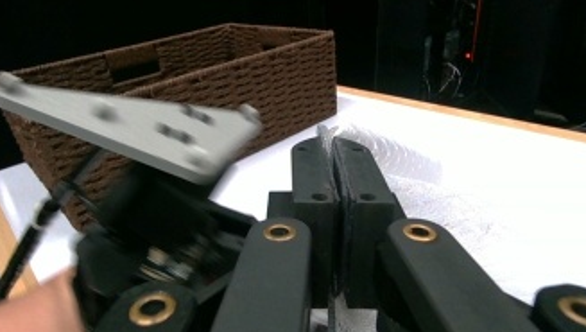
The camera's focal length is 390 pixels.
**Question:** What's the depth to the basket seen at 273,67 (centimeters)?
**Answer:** Roughly 47.0 cm

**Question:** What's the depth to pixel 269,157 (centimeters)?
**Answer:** Roughly 48.4 cm

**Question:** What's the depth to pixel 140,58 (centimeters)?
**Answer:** Roughly 60.8 cm

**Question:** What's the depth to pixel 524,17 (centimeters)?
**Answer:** Roughly 152.4 cm

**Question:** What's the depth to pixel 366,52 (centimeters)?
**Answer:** Roughly 155.7 cm

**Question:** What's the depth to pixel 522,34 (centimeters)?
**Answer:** Roughly 154.4 cm

